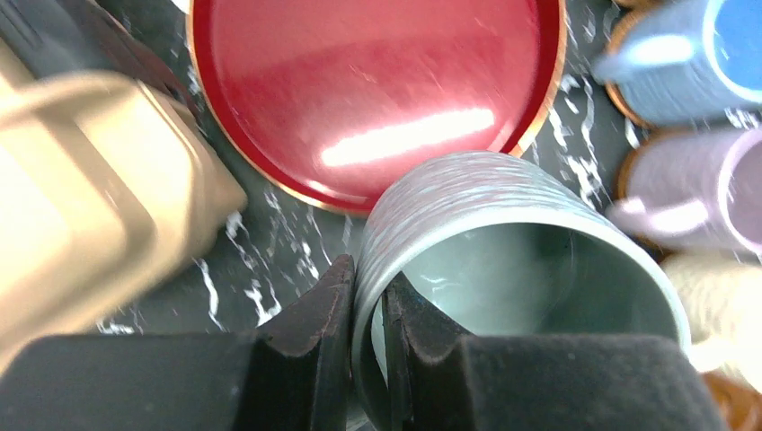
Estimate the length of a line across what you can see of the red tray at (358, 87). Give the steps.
Actual size ≈ 27.8 cm
Edges: (210, 107), (549, 107)
Size in pixels = 549 − 210 = 339 px
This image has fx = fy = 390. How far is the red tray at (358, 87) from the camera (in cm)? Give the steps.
Depth = focal length × actual size / size in pixels = 390 × 27.8 / 339 = 32.0 cm
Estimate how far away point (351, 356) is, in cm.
11.2
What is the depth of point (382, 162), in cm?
34.0
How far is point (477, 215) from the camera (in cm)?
10.3
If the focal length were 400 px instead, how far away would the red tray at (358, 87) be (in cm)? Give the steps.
Depth = focal length × actual size / size in pixels = 400 × 27.8 / 339 = 32.8 cm
